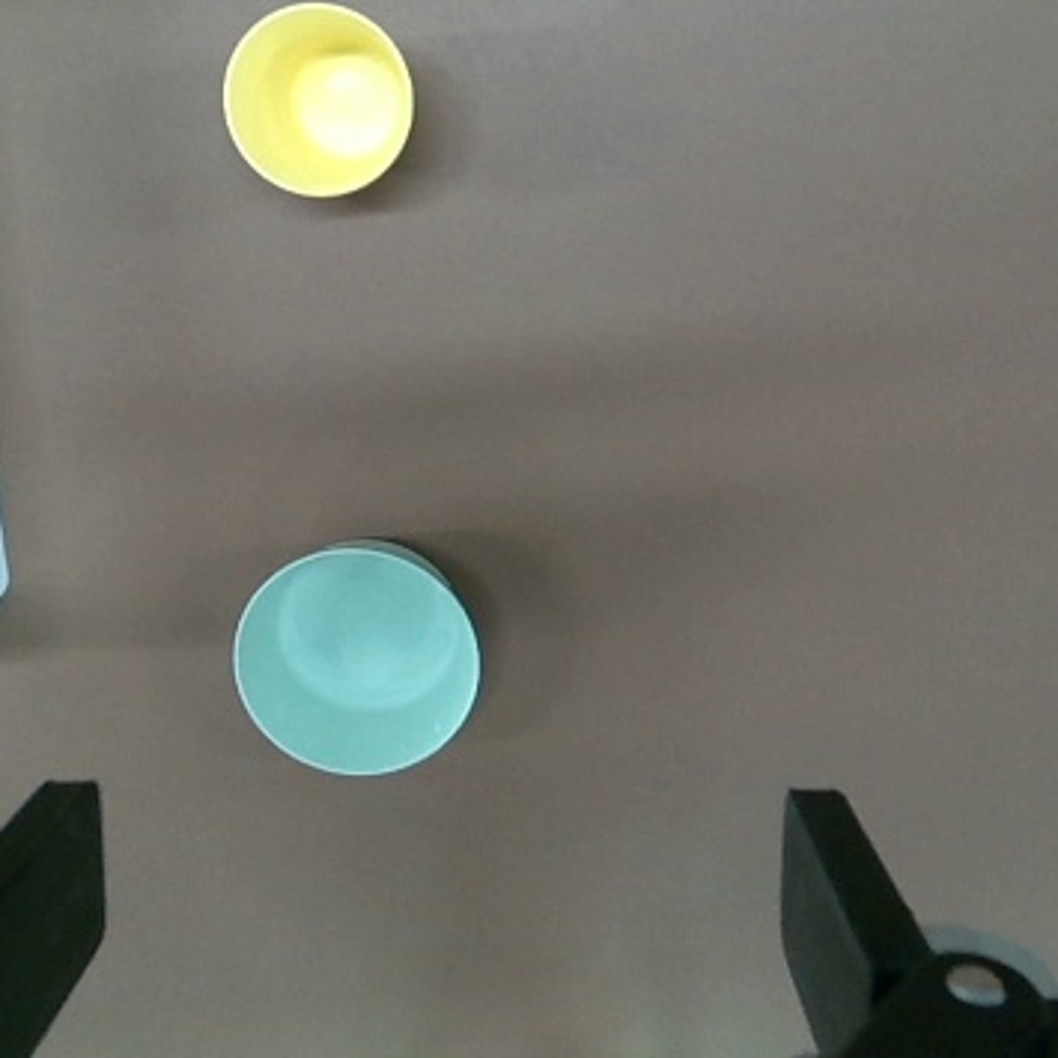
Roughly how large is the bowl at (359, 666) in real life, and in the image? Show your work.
Actual size: about 11.9 cm
Edges: (251, 714), (464, 608)
Apparent size = sqrt((464 - 251)^2 + (714 - 608)^2) = 238 px
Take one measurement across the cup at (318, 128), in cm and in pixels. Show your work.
Actual size: about 8.8 cm
Edges: (318, 4), (318, 198)
Apparent size = 198 - 4 = 194 px
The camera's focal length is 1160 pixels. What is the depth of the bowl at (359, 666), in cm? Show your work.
Distance from the camera = focal length * actual size / apparent size = 1160 * 11.9 / 238 = 58.0 cm
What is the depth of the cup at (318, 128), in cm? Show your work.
Distance from the camera = focal length * actual size / apparent size = 1160 * 8.8 / 194 = 52.6 cm
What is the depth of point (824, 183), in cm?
55.6
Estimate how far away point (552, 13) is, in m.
0.538
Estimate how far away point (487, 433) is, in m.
0.587
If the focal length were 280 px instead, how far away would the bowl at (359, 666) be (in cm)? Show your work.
Distance from the camera = focal length * actual size / apparent size = 280 * 11.9 / 238 = 14.0 cm
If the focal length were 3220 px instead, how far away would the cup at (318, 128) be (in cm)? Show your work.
Distance from the camera = focal length * actual size / apparent size = 3220 * 8.8 / 194 = 146.1 cm
